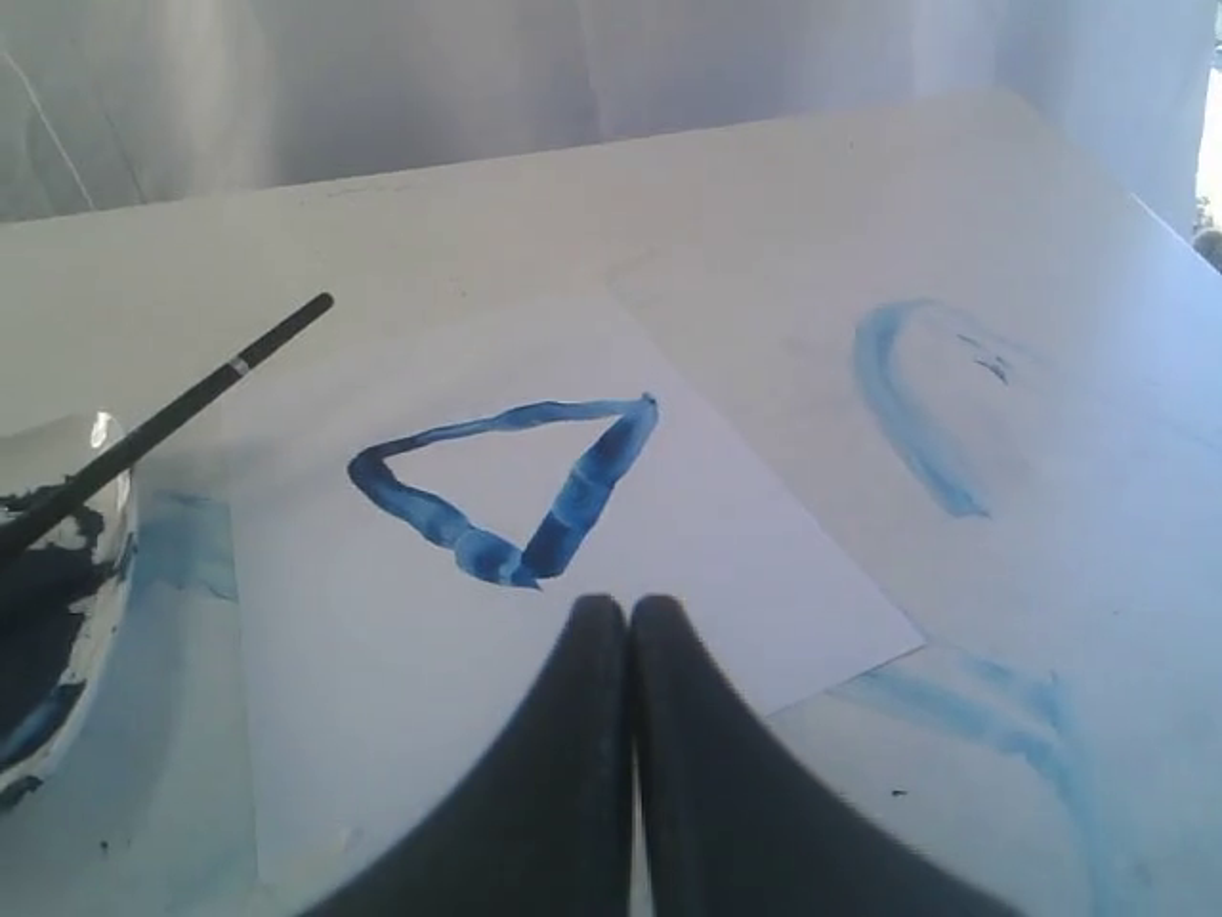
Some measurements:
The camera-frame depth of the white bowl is 34.5 cm.
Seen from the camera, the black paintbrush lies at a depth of 42.2 cm.
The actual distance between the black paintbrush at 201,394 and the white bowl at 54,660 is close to 12.7 cm.
